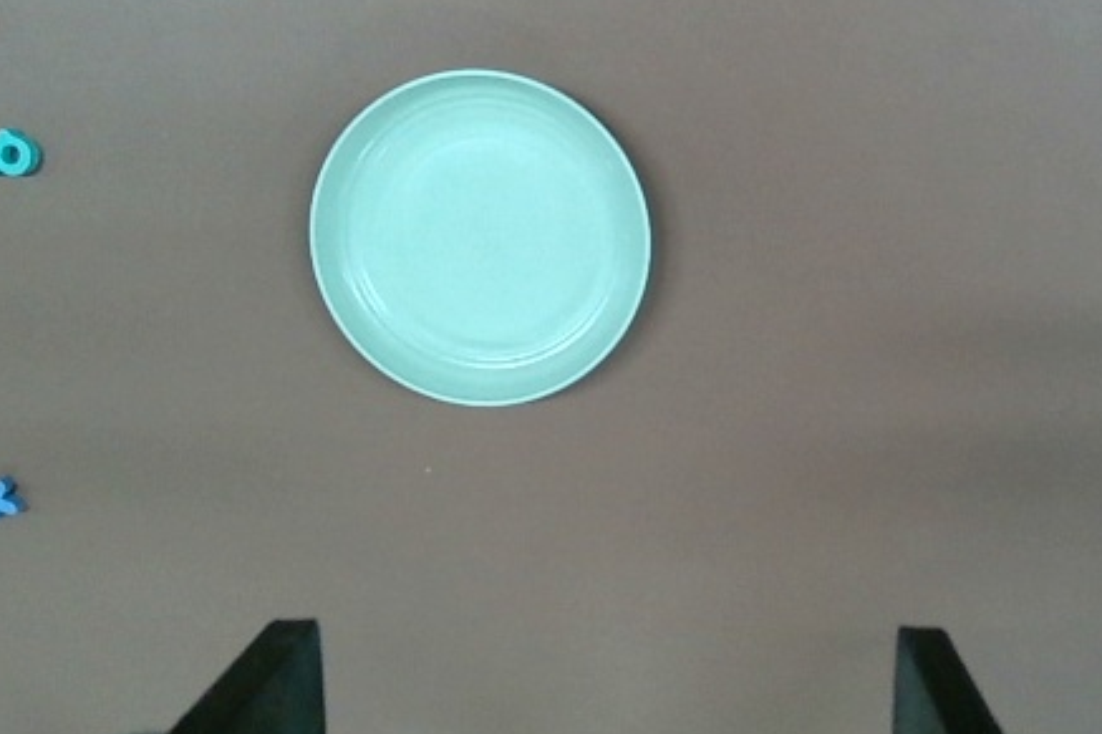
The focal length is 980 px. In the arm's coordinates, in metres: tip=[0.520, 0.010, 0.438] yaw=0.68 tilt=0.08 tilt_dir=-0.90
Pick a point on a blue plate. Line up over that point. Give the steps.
Blue plate: pixel (482, 238)
Going straight down, the gripper lands at: (657, 253)
Error right in the picture: about -0.105 m
Error up in the picture: about 0.012 m
Picture right, in the arm's axes = (cos(yaw), sin(yaw)) = (cos(0.68), sin(0.68)) = (0.778, 0.629)
Picture up, in the arm's axes = (-sin(yaw), cos(yaw)) = (-0.629, 0.778)
Move = error right * picture right + error up * picture up = -0.105 * (0.778, 0.629) + 0.012 * (-0.629, 0.778) = (-0.089, -0.057) m
Target = tip + move = (0.520, 0.010) + (-0.089, -0.057) = (0.431, -0.047) m
Length of the move = sqrt((-0.089)^2 + (-0.057)^2) = 0.106 m
Already lined up (within 0.02 m)? 0.106 >= 0.02, so no
